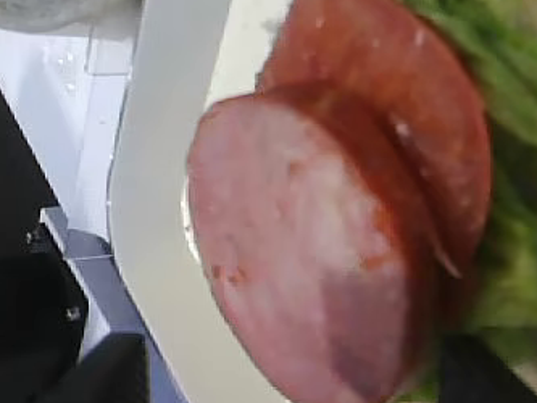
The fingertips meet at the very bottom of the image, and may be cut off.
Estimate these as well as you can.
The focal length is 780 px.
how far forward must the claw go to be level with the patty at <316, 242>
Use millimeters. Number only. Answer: 17
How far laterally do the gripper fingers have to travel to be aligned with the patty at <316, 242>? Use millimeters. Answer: 4 right
